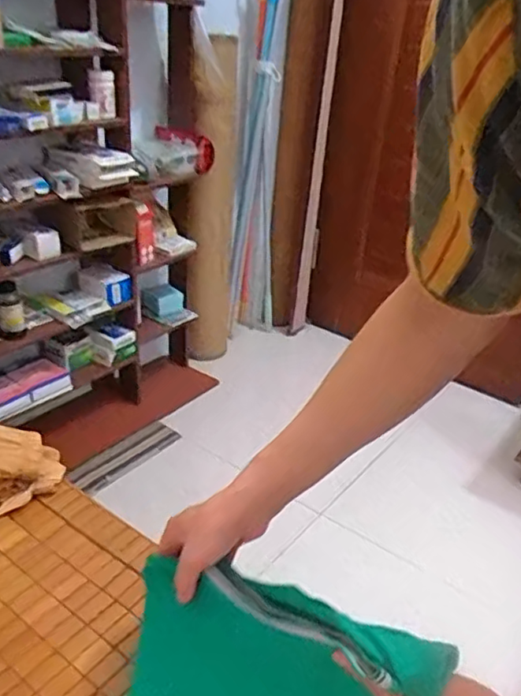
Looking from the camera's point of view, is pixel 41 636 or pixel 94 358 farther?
pixel 94 358

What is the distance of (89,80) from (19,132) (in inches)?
9.04

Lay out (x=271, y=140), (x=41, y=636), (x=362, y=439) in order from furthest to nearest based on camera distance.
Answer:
(x=271, y=140) > (x=41, y=636) > (x=362, y=439)

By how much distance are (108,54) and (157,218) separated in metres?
0.391

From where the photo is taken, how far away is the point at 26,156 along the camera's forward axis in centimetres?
130.7

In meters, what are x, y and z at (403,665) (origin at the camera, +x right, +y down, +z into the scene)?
(0.109, 0.245, 0.438)

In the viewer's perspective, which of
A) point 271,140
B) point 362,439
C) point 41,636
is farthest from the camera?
point 271,140

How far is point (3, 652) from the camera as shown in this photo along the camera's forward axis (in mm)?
550

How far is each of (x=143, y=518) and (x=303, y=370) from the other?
0.984m

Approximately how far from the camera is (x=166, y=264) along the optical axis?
5.404 feet

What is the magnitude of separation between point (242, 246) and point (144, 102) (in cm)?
57.5

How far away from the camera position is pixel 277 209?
202.4cm

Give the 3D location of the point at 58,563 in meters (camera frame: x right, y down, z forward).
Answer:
(-0.230, 0.247, 0.651)

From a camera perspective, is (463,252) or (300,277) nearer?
(463,252)

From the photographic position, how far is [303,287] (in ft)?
7.068

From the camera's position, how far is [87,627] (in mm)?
582

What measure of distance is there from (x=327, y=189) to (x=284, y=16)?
50.7 centimetres

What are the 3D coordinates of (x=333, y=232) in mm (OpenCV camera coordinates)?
(251, -390, 2163)

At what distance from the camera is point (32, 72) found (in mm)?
1188

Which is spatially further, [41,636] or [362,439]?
[41,636]

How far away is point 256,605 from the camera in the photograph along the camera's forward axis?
0.489 m

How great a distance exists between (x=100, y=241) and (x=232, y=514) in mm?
1046

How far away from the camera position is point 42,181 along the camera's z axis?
4.104 ft
